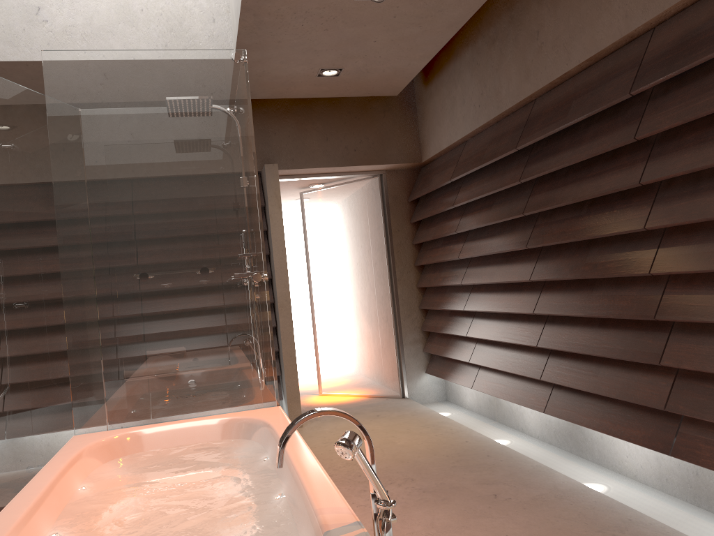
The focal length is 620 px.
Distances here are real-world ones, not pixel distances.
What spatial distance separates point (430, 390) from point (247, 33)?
333 centimetres

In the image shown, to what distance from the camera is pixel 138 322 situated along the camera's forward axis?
278 cm

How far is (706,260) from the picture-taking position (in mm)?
2305

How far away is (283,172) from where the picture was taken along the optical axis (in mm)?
5085

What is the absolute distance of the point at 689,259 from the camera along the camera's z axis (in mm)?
2393

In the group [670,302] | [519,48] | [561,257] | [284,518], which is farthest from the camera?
[519,48]

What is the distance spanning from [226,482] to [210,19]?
2903mm

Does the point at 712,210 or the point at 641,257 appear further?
the point at 641,257

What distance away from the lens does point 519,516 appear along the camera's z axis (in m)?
2.58

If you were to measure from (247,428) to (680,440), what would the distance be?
1.81 meters

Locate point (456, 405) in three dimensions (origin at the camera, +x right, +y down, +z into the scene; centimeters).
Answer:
(84, 116, 521)

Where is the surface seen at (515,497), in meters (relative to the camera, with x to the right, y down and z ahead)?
(0.72, 1.04, 2.80)

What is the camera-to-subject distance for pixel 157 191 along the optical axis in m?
2.83

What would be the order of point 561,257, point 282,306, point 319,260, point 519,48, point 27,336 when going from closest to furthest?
point 27,336, point 561,257, point 519,48, point 282,306, point 319,260

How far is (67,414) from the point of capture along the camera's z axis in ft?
10.6

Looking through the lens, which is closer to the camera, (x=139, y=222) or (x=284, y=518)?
(x=284, y=518)

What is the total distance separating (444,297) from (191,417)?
2.62m

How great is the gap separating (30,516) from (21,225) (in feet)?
5.80

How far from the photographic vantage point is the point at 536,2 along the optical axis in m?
3.35

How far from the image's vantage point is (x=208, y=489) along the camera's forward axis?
2.01 m

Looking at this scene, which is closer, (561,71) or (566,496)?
(566,496)

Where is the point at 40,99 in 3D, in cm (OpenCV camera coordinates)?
(-167, -89, 327)

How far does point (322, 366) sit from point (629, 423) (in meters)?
3.46
